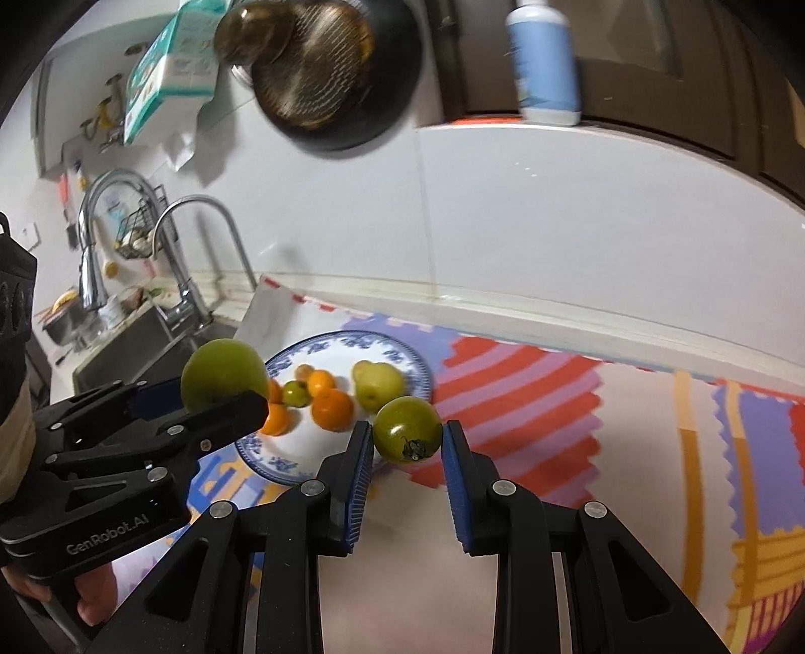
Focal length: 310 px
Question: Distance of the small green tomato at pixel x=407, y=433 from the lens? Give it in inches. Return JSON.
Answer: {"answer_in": 4.5}

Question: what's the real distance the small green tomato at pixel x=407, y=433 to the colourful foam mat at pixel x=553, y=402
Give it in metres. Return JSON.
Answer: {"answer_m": 0.222}

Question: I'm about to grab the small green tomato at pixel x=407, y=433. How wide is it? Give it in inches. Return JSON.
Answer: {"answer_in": 1.1}

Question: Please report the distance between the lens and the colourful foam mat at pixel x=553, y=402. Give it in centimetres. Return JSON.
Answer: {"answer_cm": 28.0}

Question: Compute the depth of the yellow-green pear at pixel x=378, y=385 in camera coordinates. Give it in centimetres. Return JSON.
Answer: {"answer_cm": 27.7}

